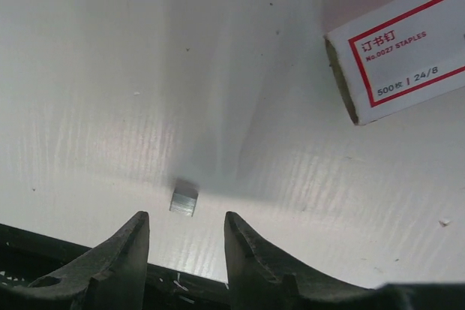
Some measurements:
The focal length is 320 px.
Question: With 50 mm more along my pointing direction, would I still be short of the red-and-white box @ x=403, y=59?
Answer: no

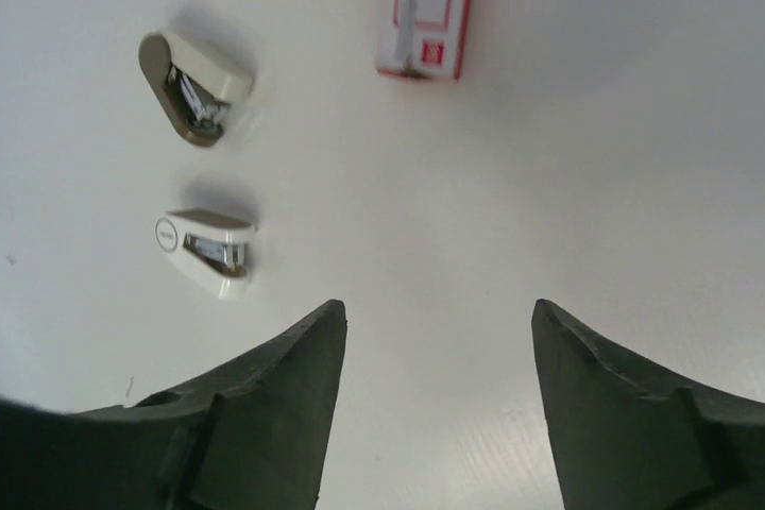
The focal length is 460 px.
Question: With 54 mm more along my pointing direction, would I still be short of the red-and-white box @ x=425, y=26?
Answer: yes

